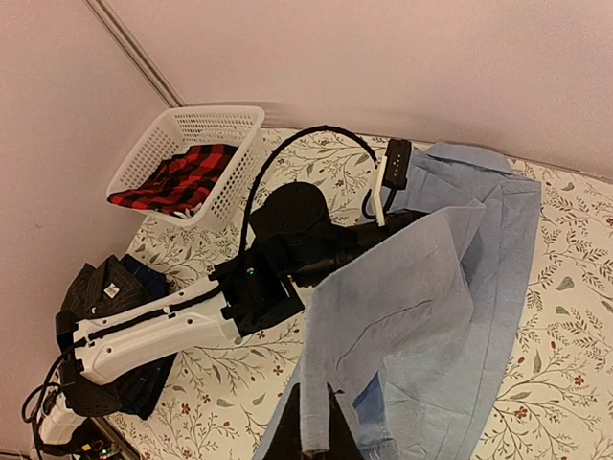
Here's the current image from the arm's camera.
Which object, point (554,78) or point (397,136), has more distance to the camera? point (397,136)
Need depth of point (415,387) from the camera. approximately 14.3 inches
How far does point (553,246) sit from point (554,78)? approximately 9.4 inches
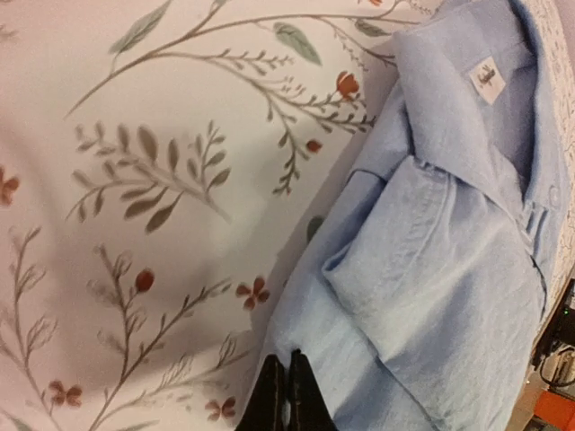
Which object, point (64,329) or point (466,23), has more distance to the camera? point (466,23)
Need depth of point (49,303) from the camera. approximately 3.0 inches
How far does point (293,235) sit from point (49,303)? approximately 3.5 inches
